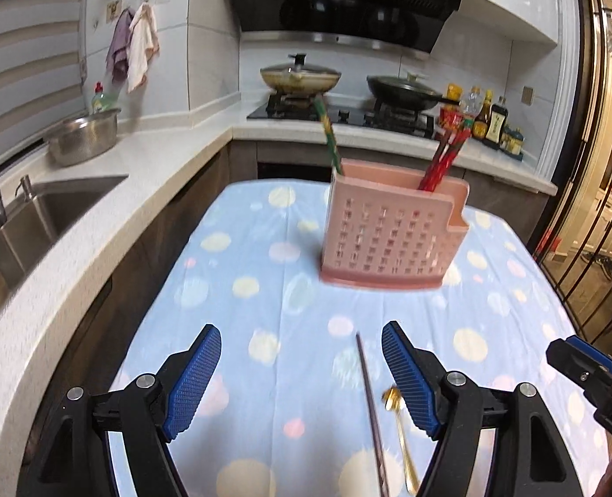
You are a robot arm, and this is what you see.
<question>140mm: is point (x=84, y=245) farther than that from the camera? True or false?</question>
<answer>True.</answer>
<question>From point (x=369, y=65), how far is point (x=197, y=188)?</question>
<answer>~1050mm.</answer>
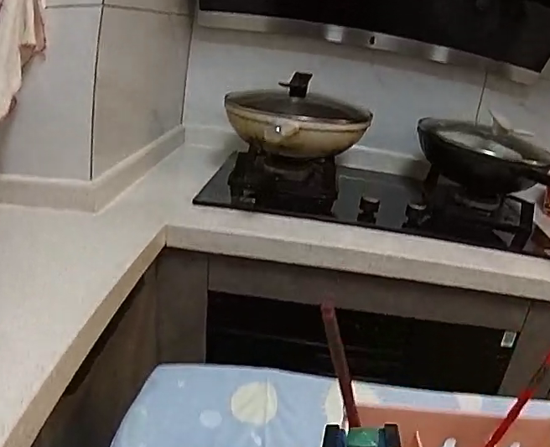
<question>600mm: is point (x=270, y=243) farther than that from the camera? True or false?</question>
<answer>True.</answer>
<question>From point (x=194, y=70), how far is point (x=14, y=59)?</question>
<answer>~647mm.</answer>
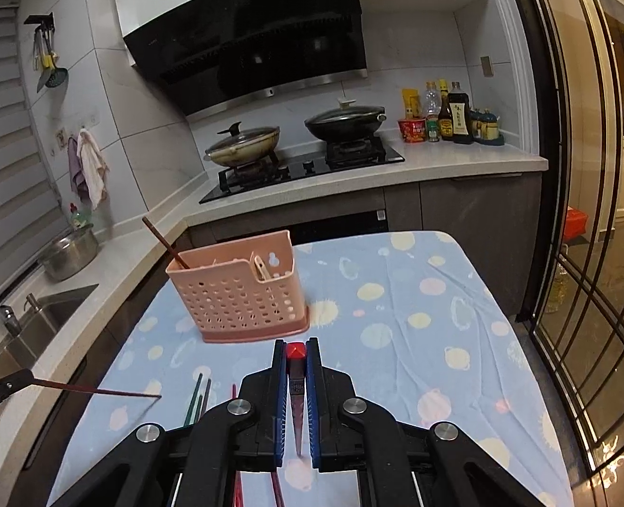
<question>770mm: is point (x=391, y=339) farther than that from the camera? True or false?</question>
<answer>False.</answer>
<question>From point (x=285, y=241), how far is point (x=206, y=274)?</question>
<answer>~120mm.</answer>
